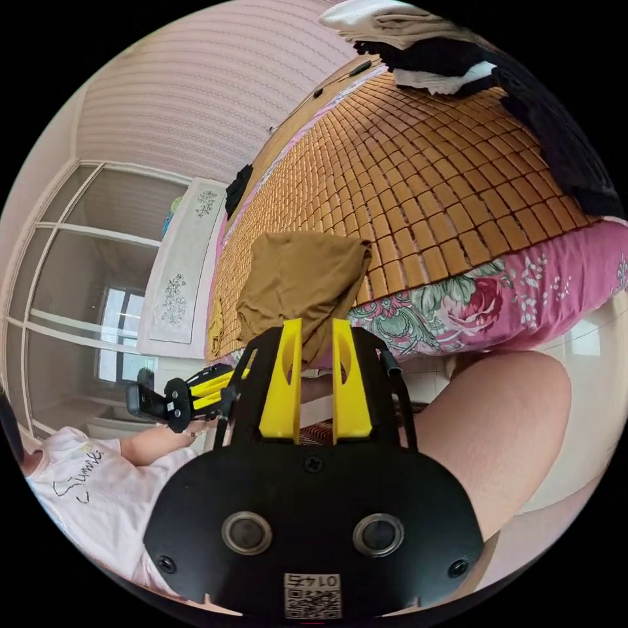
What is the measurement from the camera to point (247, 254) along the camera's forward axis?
0.71 m

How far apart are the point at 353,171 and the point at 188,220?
180.2 centimetres

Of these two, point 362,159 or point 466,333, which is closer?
point 466,333

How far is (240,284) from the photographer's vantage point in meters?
0.69

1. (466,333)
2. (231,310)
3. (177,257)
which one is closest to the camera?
(466,333)

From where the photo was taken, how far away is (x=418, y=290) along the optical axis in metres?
0.19

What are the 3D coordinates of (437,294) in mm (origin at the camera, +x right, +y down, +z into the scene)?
(134, -28, 174)

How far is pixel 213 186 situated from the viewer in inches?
59.44

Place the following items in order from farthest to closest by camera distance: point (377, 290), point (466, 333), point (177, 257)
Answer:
point (177, 257)
point (377, 290)
point (466, 333)

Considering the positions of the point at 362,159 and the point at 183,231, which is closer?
the point at 362,159

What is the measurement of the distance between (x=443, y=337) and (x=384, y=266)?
0.12m

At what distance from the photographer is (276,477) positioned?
1.57 inches

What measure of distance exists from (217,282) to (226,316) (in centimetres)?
53.9

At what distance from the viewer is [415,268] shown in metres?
0.19

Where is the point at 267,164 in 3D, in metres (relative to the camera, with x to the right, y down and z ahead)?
(-0.304, -0.978, 0.890)

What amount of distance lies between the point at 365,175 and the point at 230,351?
699mm

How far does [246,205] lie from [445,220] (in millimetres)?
1200

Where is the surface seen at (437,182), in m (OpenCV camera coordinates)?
(0.160, -0.180, 0.169)

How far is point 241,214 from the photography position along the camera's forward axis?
105.6cm

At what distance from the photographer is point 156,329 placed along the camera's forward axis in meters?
1.11

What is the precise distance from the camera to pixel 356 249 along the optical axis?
243 millimetres

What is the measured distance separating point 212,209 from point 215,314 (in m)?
1.34

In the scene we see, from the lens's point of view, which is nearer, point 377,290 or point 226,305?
point 377,290
